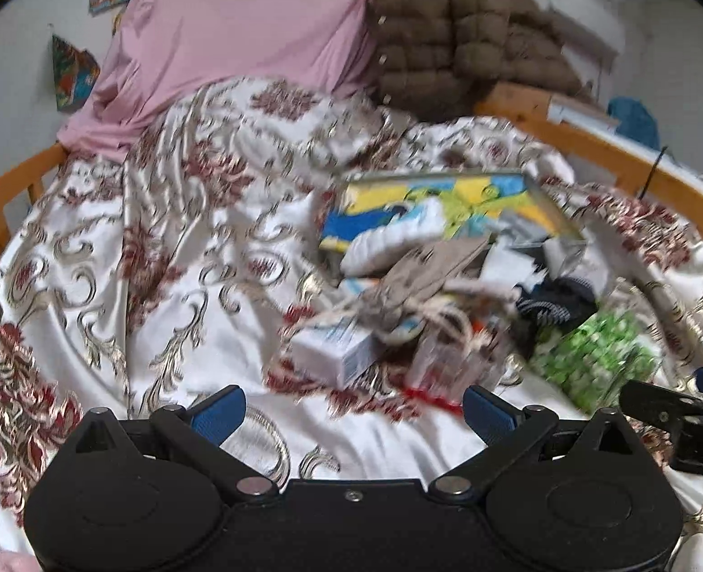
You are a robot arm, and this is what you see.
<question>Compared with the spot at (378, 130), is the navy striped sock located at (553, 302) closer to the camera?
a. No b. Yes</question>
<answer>b.</answer>
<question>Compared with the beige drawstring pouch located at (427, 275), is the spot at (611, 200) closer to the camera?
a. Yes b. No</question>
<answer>b.</answer>
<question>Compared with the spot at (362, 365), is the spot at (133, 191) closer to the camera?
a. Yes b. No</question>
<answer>b.</answer>
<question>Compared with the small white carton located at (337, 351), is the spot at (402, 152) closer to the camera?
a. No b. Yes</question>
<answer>a.</answer>
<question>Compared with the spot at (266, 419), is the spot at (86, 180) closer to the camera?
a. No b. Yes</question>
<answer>a.</answer>
